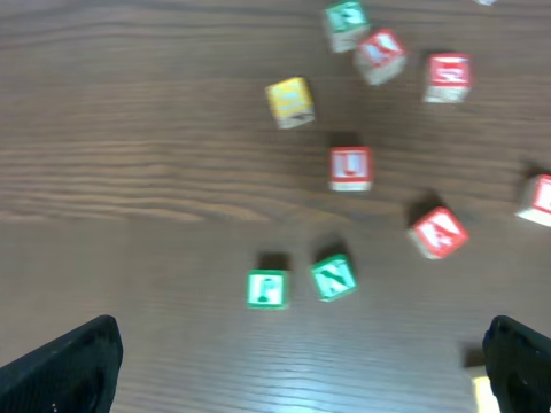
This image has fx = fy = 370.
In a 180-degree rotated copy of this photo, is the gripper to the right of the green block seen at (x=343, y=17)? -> yes
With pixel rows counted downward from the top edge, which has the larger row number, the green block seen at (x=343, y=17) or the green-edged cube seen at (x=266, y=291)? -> the green-edged cube
